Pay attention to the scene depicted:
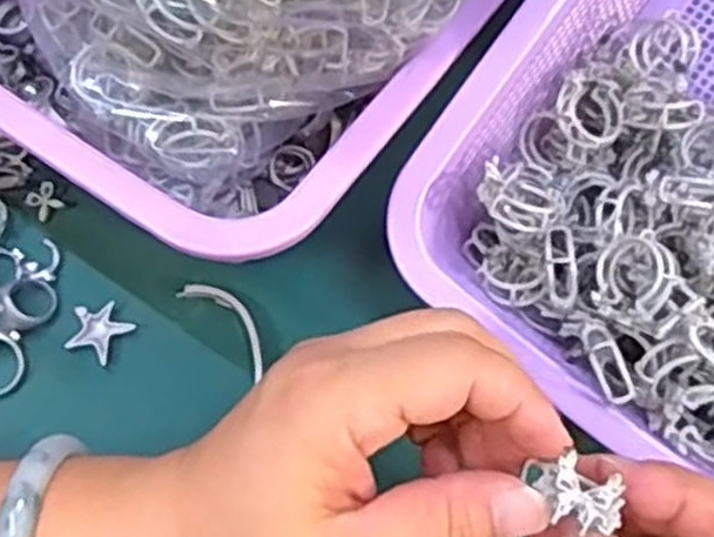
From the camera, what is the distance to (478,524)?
239 millimetres

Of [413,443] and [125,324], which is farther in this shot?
[125,324]

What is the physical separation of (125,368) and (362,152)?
128 millimetres

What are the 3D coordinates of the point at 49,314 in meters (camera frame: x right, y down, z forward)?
(-0.122, 0.018, 0.355)

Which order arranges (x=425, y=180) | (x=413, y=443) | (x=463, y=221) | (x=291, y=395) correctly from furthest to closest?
(x=463, y=221), (x=425, y=180), (x=413, y=443), (x=291, y=395)

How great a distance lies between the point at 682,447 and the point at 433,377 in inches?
4.65

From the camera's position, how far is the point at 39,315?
1.157ft

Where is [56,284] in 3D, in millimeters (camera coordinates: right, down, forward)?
(-122, 7, 362)

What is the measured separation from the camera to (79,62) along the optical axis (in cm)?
32.1

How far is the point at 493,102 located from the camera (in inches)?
13.09

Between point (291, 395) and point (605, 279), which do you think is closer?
point (291, 395)

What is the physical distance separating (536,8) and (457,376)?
0.521ft

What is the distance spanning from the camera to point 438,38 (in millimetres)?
332

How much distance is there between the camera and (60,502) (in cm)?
25.1

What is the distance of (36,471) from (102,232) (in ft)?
0.46

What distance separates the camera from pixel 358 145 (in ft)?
1.02

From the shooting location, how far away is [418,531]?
23.5cm

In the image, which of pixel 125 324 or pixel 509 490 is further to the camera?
pixel 125 324

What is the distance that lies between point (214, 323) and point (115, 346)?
0.04 meters

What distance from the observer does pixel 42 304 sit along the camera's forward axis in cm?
35.6

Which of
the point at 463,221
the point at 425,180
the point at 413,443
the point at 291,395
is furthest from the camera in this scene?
the point at 463,221

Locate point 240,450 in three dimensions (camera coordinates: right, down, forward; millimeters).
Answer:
(-30, 46, 234)

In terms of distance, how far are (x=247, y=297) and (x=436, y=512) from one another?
0.508ft
